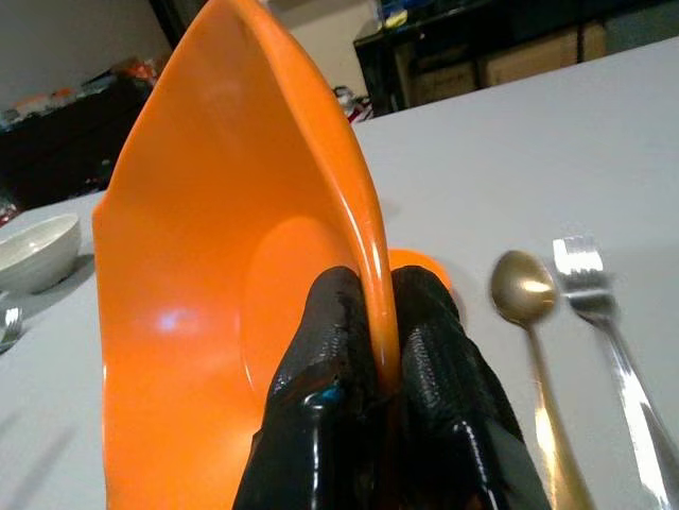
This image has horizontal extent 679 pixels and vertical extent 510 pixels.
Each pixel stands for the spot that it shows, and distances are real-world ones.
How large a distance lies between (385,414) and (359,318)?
0.01 m

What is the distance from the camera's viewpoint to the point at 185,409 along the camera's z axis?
195 mm

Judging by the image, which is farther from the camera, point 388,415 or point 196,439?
point 196,439

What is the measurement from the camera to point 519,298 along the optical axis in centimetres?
28.6

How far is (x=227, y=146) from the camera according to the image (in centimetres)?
15.7

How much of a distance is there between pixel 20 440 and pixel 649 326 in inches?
18.14

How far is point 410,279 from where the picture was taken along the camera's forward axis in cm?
8.1

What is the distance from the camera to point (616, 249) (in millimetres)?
303

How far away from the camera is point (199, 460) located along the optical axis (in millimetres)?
184

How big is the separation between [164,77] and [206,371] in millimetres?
127

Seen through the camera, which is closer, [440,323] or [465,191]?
[440,323]

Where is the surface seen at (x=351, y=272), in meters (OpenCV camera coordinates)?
(0.002, 0.004, 0.084)

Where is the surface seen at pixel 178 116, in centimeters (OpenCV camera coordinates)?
(-5.7, -4.8, 15.3)

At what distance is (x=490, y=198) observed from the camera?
0.42 meters

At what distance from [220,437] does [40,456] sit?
0.23m

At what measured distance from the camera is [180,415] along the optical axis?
0.19 meters

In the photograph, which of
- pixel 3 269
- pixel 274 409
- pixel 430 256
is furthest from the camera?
pixel 3 269

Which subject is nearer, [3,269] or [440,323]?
[440,323]

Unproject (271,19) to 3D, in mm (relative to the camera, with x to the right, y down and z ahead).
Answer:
(-15, -50, 93)

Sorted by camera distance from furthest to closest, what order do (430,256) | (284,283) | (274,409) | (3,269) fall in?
1. (3,269)
2. (430,256)
3. (284,283)
4. (274,409)

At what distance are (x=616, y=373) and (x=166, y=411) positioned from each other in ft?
0.76

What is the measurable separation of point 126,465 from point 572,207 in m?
0.36

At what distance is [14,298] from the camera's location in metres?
0.59
